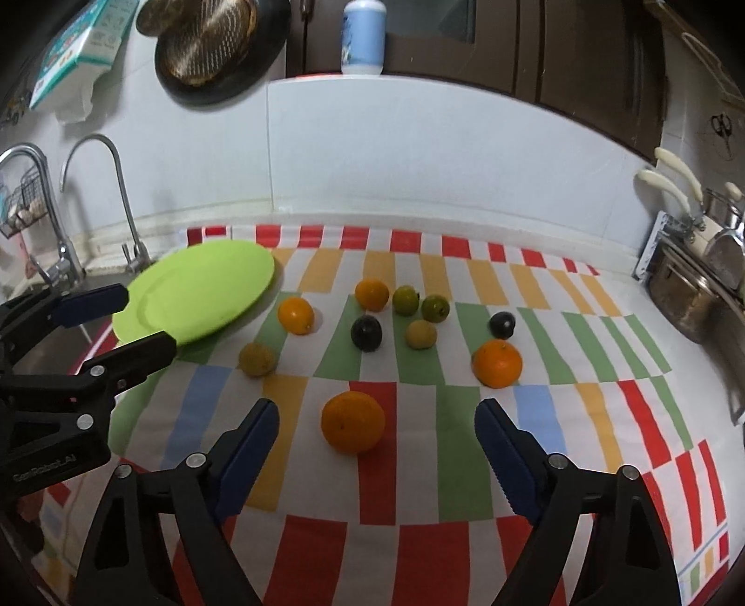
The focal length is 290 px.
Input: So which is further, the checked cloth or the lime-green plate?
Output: The lime-green plate.
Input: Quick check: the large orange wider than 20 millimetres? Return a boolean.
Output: True
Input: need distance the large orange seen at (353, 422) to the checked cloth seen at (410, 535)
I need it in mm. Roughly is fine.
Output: 80 millimetres.
